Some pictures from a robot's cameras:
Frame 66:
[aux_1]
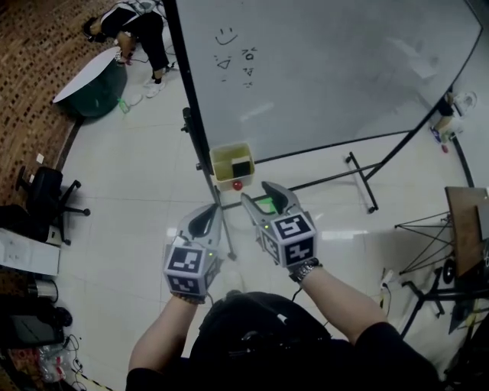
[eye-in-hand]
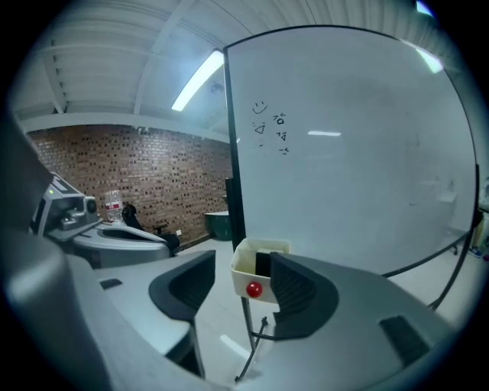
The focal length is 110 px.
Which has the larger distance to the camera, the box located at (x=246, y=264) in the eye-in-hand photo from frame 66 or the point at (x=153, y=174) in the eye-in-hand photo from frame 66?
point at (x=153, y=174) in the eye-in-hand photo from frame 66
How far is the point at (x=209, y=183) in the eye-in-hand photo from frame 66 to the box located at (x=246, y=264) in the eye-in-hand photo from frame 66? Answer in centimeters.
267
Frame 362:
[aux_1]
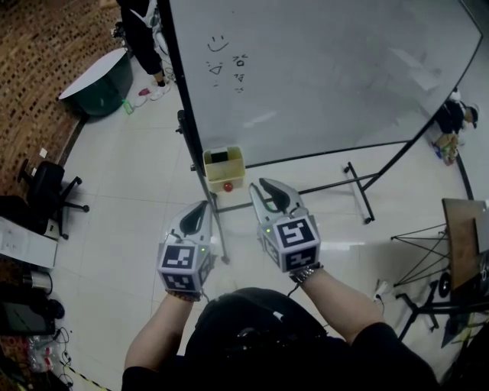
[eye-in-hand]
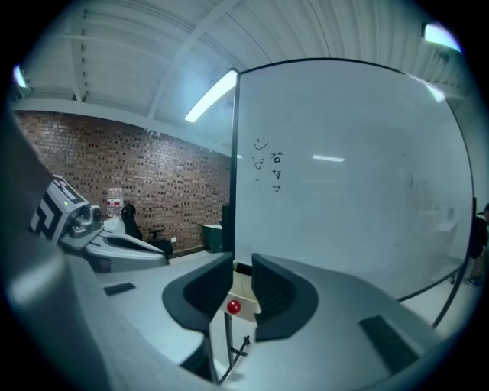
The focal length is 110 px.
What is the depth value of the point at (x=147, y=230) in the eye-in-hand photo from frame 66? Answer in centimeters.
163
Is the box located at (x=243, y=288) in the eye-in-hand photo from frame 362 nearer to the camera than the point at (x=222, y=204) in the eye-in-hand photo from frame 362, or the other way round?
box located at (x=243, y=288) in the eye-in-hand photo from frame 362
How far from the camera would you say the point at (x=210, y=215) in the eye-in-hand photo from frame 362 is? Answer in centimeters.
275
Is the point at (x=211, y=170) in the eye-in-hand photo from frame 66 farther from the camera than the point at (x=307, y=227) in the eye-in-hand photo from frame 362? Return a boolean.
true
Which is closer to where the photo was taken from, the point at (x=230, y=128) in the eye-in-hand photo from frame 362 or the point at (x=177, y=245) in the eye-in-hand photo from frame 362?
point at (x=177, y=245) in the eye-in-hand photo from frame 362
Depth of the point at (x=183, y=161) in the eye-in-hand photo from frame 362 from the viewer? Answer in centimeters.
229
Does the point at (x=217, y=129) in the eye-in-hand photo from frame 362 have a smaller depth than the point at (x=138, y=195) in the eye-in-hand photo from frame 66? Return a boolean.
false
